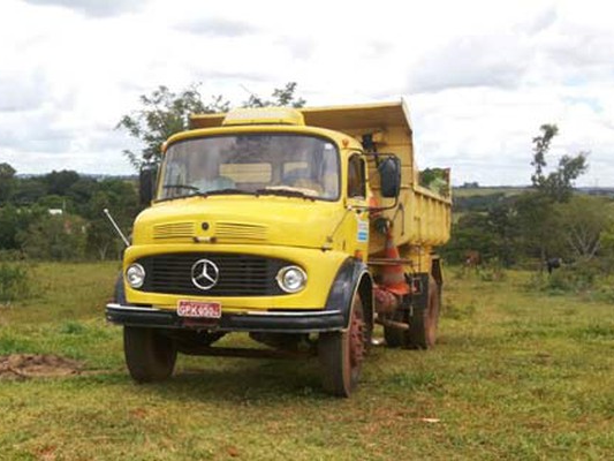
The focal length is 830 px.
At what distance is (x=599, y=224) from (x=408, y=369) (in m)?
42.3

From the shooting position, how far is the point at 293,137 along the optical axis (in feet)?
25.5

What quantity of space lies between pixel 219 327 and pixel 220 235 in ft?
2.44

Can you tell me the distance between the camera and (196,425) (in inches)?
235

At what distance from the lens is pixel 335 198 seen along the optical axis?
7.56m

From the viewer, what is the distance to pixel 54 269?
37.0 meters

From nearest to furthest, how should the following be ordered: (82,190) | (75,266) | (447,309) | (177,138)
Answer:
(177,138) < (447,309) < (75,266) < (82,190)

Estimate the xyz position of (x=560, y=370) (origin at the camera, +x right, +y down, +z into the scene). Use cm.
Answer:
(269, 149, 880)

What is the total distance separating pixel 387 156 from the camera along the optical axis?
8325 mm

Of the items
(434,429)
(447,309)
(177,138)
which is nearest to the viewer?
(434,429)

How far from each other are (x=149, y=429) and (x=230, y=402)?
1.34 metres

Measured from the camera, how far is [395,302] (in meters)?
9.38

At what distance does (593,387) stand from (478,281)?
80.8 ft

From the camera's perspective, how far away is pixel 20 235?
4969 centimetres

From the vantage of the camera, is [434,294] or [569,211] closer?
[434,294]

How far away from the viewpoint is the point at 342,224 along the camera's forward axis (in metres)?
7.47

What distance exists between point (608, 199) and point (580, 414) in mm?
50960

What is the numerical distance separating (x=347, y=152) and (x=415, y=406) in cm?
246

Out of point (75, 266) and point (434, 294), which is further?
point (75, 266)

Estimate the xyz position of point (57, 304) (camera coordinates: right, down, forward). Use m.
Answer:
(-6.47, 1.92, 21.51)

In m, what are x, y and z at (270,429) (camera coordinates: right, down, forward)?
(-0.27, 1.44, 6.02)

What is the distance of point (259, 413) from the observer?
6.60 meters

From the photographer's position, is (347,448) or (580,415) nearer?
(347,448)
